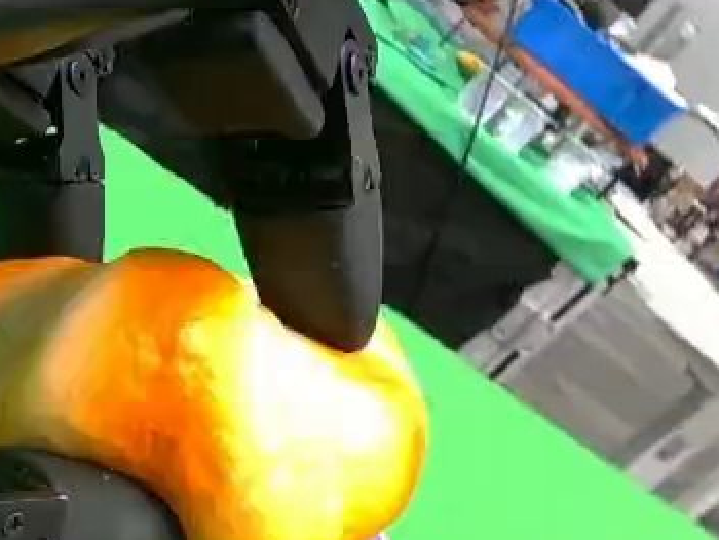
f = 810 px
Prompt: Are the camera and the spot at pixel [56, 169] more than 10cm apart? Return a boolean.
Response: True

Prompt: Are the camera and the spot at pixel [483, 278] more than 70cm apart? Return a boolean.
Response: True

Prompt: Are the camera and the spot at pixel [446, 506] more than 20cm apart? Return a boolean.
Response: True

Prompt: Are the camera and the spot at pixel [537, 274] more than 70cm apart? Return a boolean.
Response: True

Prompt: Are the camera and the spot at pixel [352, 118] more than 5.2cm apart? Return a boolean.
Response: True

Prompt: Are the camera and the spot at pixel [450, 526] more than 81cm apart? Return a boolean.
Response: False

